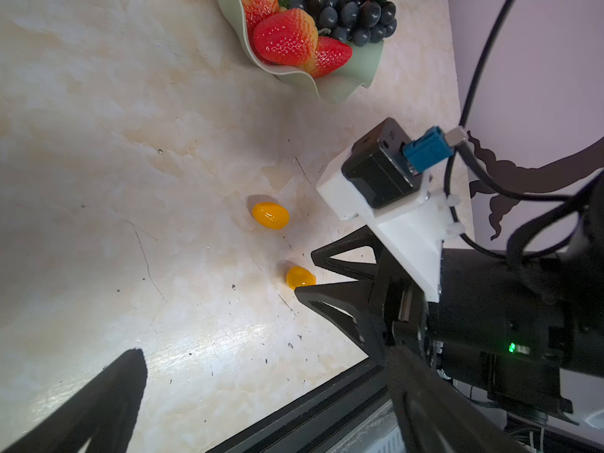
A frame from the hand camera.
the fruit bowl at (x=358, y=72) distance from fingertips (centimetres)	28.9
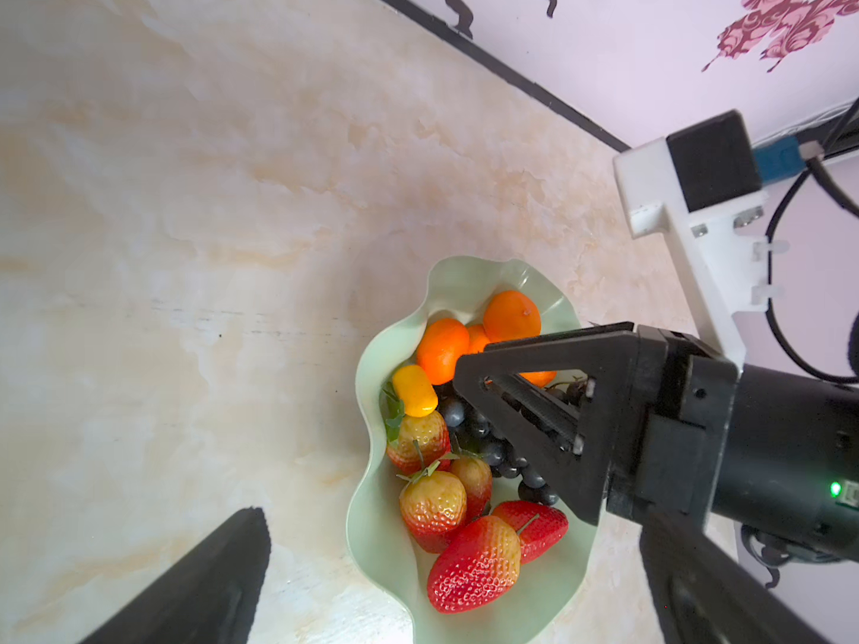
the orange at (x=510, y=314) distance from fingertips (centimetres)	19.4
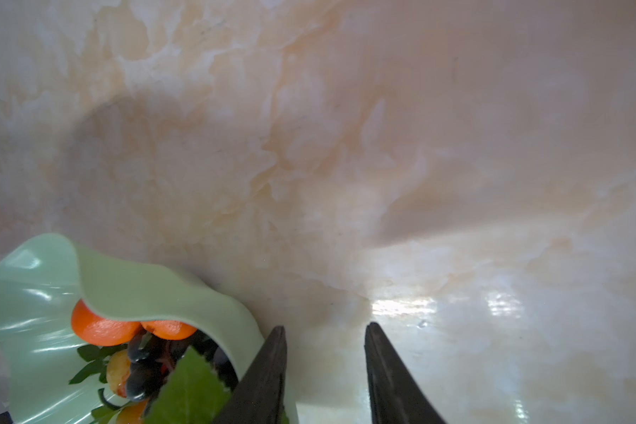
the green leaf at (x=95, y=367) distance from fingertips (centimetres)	20.4
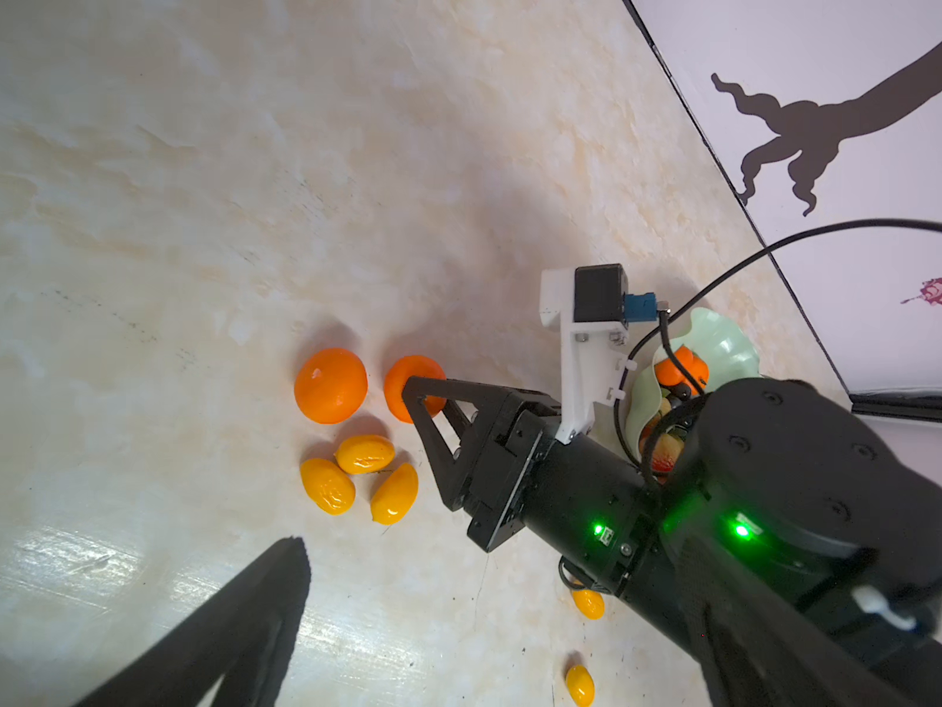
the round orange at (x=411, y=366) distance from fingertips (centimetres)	18.9
